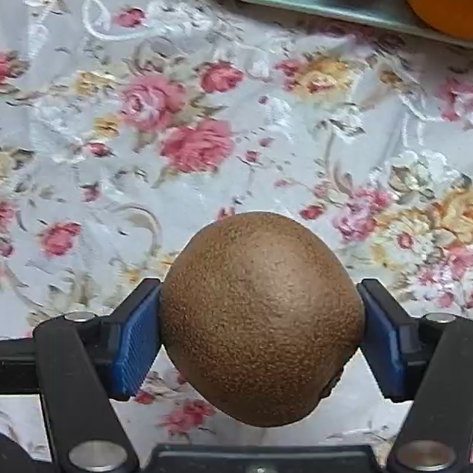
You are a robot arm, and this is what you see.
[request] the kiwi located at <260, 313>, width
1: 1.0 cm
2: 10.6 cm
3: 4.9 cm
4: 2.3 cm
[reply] 3
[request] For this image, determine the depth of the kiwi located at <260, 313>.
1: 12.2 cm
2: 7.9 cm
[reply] 1
